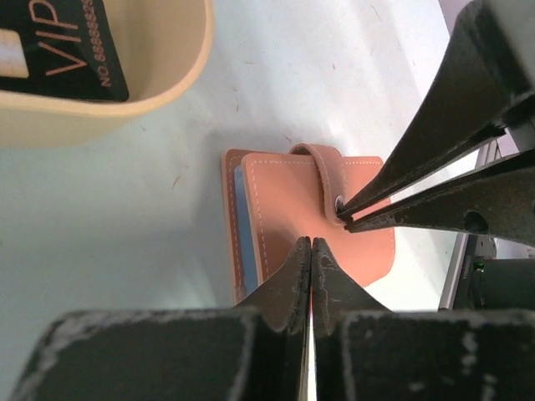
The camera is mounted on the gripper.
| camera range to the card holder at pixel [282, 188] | 6 inches |
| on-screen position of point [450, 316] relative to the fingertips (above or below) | Below |
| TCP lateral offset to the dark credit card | 3 inches left |
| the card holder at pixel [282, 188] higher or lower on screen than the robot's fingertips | Higher |
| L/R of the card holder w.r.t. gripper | Left |
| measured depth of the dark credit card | 3 inches |
